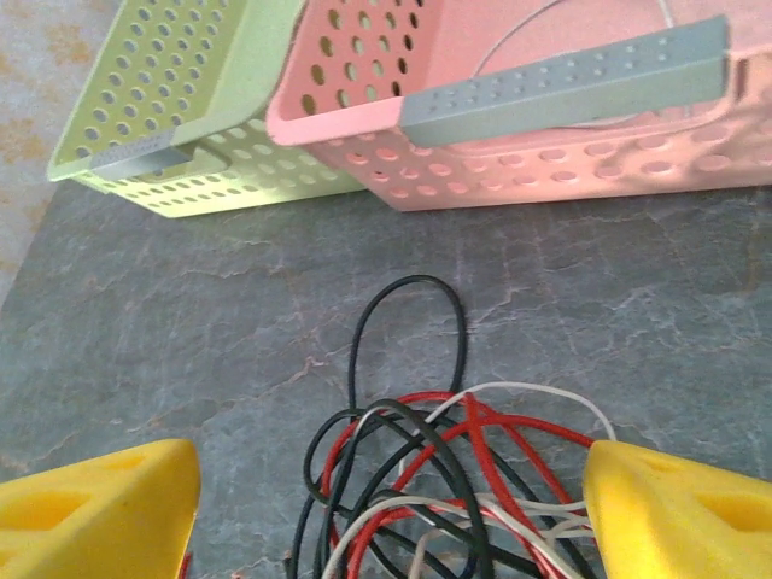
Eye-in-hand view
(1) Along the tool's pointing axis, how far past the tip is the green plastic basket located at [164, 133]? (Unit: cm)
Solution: Around 15.7 centimetres forward.
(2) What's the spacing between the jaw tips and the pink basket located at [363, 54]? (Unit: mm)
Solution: About 188 millimetres straight-line.
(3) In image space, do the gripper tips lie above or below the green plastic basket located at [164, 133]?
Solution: The gripper tips appear below the green plastic basket located at [164, 133] in the image.
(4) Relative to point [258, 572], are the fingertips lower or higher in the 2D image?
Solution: In the 2D image, the fingertips appear higher than point [258, 572].
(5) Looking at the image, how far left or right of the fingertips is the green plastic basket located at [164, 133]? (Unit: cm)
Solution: I'd say 10.5 centimetres left.
